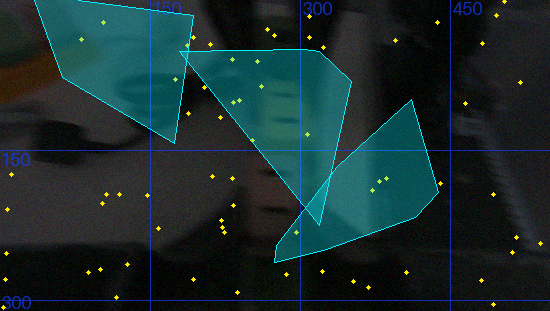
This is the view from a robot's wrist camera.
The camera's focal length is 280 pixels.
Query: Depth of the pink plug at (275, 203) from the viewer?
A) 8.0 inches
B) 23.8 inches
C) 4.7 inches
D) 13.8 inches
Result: C
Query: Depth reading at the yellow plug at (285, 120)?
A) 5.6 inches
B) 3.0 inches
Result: A
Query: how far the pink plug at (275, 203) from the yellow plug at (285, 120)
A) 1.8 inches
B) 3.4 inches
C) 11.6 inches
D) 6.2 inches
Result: A
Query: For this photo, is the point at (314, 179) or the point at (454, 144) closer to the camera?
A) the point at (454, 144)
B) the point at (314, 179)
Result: B
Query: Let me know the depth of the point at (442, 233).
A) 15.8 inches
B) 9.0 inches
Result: B
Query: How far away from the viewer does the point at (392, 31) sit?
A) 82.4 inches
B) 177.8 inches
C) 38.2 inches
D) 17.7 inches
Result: D
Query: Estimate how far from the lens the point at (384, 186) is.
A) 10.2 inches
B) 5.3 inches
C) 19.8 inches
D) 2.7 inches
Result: A
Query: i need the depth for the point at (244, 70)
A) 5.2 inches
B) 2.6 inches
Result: A
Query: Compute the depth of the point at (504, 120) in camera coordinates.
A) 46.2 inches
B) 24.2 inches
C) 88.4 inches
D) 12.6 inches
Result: D
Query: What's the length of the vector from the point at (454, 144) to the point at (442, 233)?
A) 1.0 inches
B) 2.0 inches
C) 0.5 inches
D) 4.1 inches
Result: D
